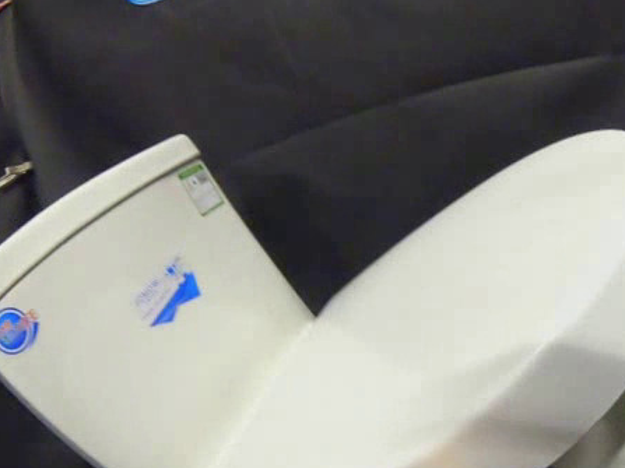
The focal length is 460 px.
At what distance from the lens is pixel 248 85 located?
0.699m

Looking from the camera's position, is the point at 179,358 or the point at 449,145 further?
the point at 449,145

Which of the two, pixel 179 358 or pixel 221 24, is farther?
pixel 221 24

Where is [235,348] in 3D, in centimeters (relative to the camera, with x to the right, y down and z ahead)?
(-8.4, 12.7, 45.7)

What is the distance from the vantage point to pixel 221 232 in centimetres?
51.7

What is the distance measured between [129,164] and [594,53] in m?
0.540

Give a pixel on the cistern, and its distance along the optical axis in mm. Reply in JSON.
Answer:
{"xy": [111, 310], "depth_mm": 369}

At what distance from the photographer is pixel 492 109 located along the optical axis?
0.555m

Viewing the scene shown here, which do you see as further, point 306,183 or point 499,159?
point 306,183

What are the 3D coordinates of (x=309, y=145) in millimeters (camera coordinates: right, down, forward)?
(-12, -154, 704)

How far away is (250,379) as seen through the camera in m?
0.448

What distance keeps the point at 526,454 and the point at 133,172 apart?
439mm

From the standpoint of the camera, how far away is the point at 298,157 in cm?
72.1

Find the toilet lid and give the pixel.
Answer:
(460, 341)

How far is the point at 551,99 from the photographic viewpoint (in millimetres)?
511

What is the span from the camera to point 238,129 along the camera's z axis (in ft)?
2.439

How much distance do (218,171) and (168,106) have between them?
176mm

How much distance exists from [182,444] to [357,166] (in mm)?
492

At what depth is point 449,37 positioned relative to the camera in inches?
20.99
